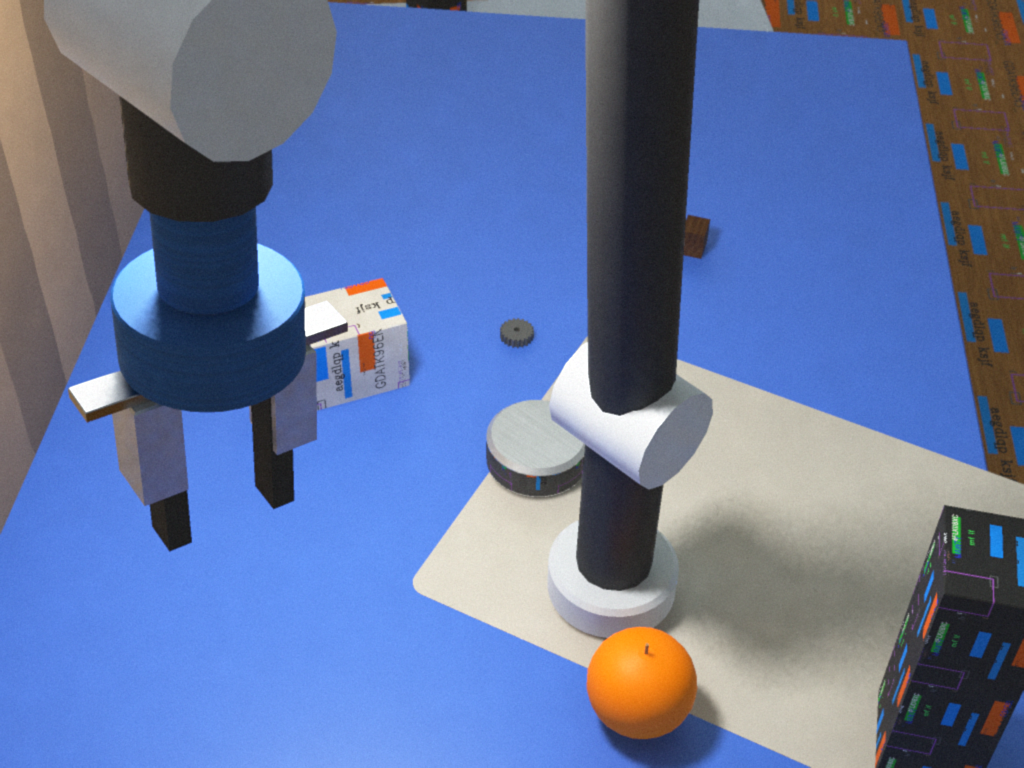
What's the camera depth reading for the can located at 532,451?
around 117.9 cm
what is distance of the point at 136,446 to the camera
around 63.9 cm
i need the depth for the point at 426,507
around 118.1 cm
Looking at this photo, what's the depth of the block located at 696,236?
around 139.4 cm
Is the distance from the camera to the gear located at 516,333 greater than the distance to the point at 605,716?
yes
